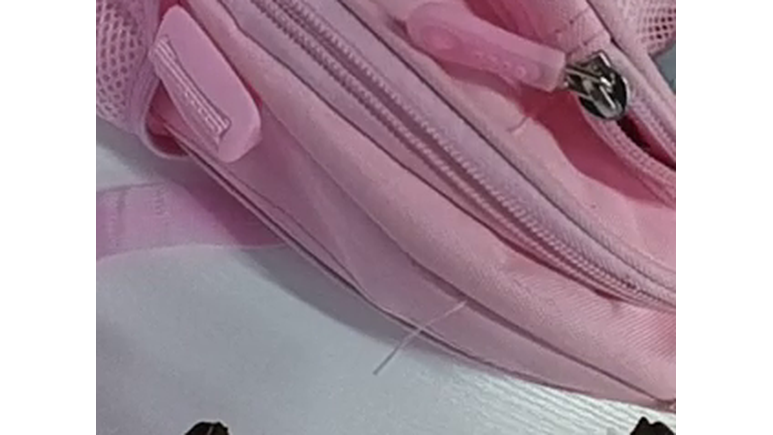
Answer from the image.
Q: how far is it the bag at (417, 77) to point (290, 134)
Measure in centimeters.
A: About 3.3 centimetres.
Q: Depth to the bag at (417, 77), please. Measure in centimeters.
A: About 12.1 centimetres.
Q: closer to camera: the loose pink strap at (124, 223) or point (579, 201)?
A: Point (579, 201).
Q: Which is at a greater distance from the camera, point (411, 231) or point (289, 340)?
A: Point (289, 340).
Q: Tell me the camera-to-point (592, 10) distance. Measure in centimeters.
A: About 10.9 centimetres.
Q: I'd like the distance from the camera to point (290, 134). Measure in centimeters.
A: About 13.7 centimetres.
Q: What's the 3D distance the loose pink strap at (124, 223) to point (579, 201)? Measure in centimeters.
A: About 17.6 centimetres.
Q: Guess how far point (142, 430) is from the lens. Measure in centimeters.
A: About 22.1 centimetres.
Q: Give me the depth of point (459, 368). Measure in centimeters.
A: About 23.3 centimetres.
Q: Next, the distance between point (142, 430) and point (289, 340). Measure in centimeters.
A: About 6.9 centimetres.
